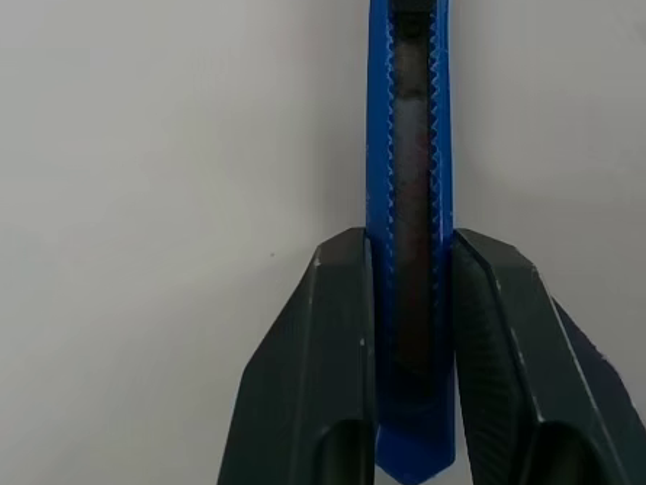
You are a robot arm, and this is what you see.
[request] Is the cutter near x=410, y=80 less than 2.7 in out from the lens?
[reply] no
[request] Pixel x=144, y=381 — depth? (Unit: inches) No need to be exact.
[reply] 4
[request] distance from camera to pixel x=640, y=295? (Unit: inches) No need to be exact.
[reply] 4
